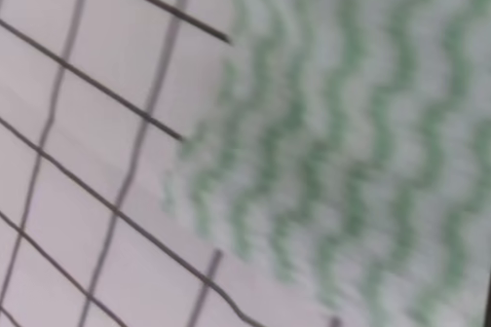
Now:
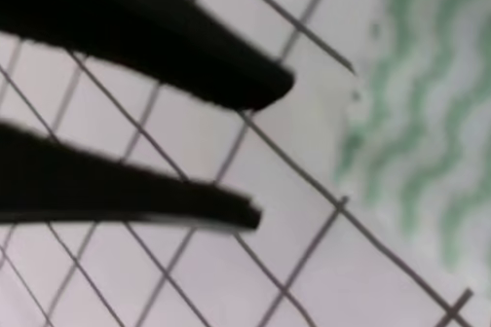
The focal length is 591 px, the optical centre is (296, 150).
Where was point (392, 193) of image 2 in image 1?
[242, 263]
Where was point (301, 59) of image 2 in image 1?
[149, 152]
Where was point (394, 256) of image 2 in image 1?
[256, 321]
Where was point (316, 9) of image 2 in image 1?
[154, 105]
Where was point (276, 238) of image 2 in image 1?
[154, 323]
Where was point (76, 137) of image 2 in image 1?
out of view
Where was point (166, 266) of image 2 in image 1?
out of view
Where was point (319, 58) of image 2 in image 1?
[163, 149]
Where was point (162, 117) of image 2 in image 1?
[36, 222]
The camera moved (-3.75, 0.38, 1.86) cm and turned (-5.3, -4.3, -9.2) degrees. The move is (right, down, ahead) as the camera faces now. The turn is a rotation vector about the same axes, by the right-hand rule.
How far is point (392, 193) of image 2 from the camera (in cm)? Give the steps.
Match in image 1: (242, 263)
Lens distortion: small
Without the rotation = (242, 263) rotated by (5.3, 4.3, 9.2) degrees = (274, 201)
Disparity in x = 274 - 392 = -118 px
Pixels from centre = 274 - 296 = -22 px
Depth = (focal length · move right - pixels from centre · move ahead) / disparity = (591 · (-3.75) - (-22) · 1.86) / (-118) = (-2216.25 - (-40.92)) / (-118) = -2175.33 / (-118) = 18.4 cm
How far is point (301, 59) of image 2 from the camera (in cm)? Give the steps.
Match in image 1: (149, 152)
Lens distortion: small
Without the rotation = (149, 152) rotated by (5.3, 4.3, 9.2) degrees = (200, 78)
Disparity in x = 200 - 301 = -101 px
Pixels from centre = 200 - 296 = -96 px
Depth = (focal length · move right - pixels from centre · move ahead) / disparity = (591 · (-3.75) - (-96) · 1.86) / (-101) = (-2216.25 - (-178.56)) / (-101) = -2037.69 / (-101) = 20.2 cm
